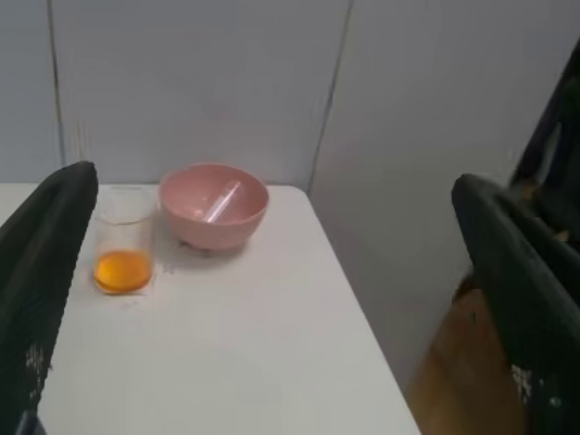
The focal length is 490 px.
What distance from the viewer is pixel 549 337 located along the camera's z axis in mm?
88

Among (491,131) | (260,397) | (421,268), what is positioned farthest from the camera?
(421,268)

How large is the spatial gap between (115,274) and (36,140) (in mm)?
260

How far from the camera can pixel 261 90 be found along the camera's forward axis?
0.716m

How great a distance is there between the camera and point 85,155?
699 mm

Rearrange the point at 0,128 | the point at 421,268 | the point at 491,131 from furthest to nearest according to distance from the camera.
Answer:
the point at 421,268, the point at 491,131, the point at 0,128

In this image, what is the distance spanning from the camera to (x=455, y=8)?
2.369 ft

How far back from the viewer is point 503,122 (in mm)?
875

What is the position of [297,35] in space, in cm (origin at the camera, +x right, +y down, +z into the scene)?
(0.9, -25.7, 68.1)

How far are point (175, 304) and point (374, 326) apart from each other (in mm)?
668

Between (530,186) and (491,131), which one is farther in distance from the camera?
(530,186)

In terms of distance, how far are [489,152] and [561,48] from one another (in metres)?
0.195

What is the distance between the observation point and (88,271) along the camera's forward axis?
57.7cm

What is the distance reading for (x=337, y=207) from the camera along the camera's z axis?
0.891 meters

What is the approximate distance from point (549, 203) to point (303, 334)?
27.93 inches

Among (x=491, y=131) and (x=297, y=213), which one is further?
(x=491, y=131)

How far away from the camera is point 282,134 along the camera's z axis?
2.532 feet

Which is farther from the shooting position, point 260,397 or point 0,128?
point 0,128

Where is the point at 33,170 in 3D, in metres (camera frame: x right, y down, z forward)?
(-0.388, -0.071, 0.692)

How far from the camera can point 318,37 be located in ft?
2.273

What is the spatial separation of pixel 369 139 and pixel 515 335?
2.440ft

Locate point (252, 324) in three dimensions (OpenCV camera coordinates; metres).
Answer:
(-0.044, 0.122, 0.560)

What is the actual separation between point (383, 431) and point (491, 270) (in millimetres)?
423
